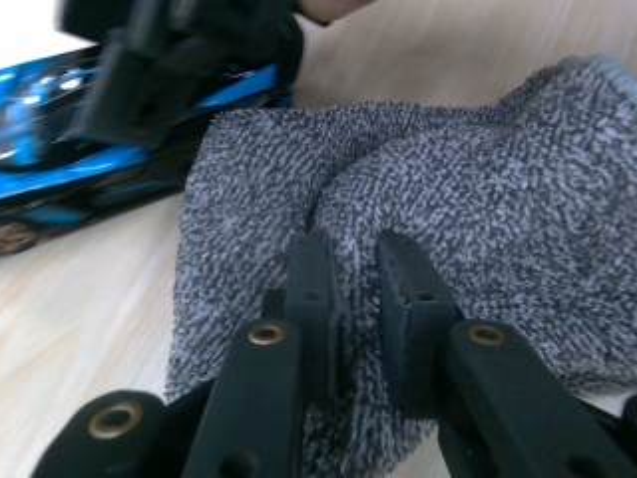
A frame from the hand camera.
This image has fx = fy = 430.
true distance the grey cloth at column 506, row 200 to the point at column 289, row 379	6.1cm
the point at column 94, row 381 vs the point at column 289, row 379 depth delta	7.8cm
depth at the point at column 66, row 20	14.4cm
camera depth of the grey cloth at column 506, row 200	9.0cm
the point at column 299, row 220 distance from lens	9.4cm
